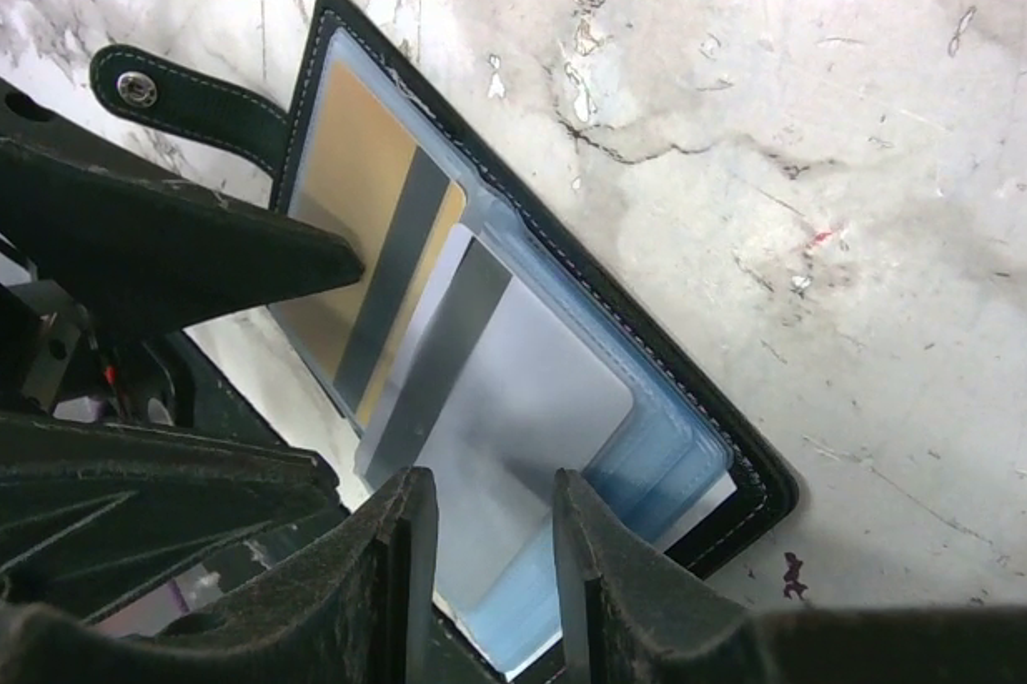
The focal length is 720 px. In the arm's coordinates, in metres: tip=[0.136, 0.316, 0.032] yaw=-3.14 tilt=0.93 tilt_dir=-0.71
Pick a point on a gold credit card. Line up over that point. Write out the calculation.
Gold credit card: pixel (375, 192)
Going straight down, the gripper lands at: (533, 466)
Error right in the picture ≈ -0.052 m
Error up in the picture ≈ 0.056 m
Picture right, in the arm's axes = (cos(yaw), sin(yaw)) = (cos(-3.14), sin(-3.14)) = (-1.000, -0.002)
Picture up, in the arm's axes = (-sin(yaw), cos(yaw)) = (0.002, -1.000)
Move = error right · picture right + error up · picture up = -0.052 · (-1.000, -0.002) + 0.056 · (0.002, -1.000) = (0.052, -0.056) m
Goal = tip + move = (0.136, 0.316) + (0.052, -0.056) = (0.188, 0.260) m
Length of the move = √(0.052² + (-0.056)²) = 0.076 m
Lined up before the move (within 0.02 m)? 0.076 ≥ 0.02, so no
